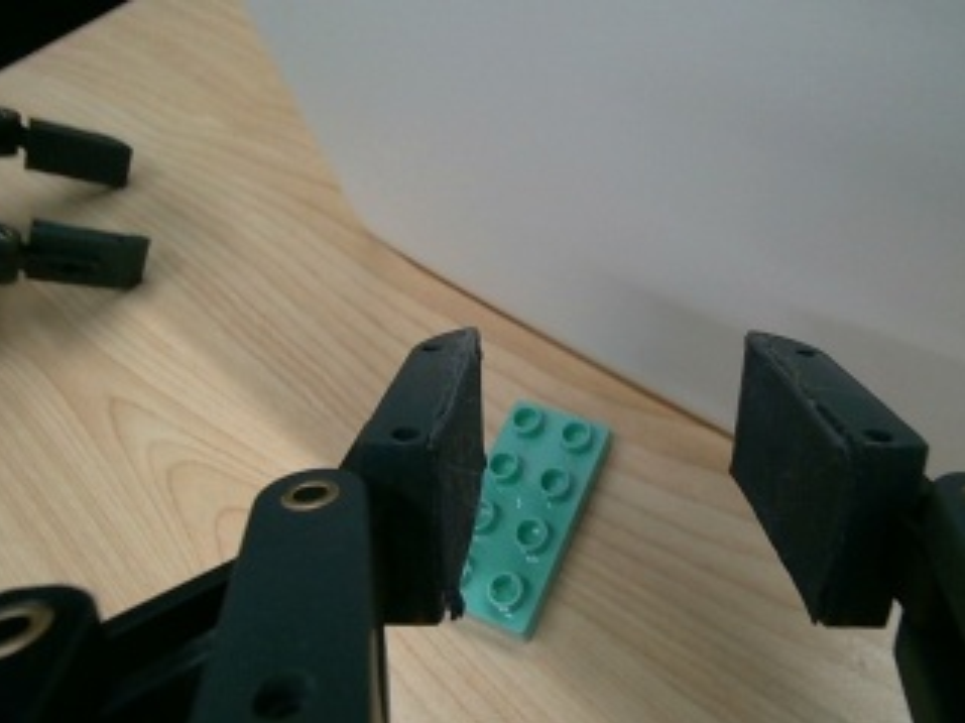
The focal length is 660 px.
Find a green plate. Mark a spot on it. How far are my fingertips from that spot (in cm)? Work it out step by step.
Where the fingertips would meet: at (610, 401), depth: about 11.2 cm
Green plate: at (533, 512), depth: about 18.4 cm
Forward = object depth - fingertip depth = 18.4 - 11.2 = 7.2 cm
Right of the fingertips: about -1.6 cm
Down from the fingertips: about 3.5 cm
Distance = sqrt(forward^2 + right^2 + down^2) = sqrt(7.2^2 + (-1.6)^2 + 3.5^2) = 8.2 cm
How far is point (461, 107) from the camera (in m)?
0.156
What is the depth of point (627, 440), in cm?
20.3
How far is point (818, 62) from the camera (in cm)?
9.5
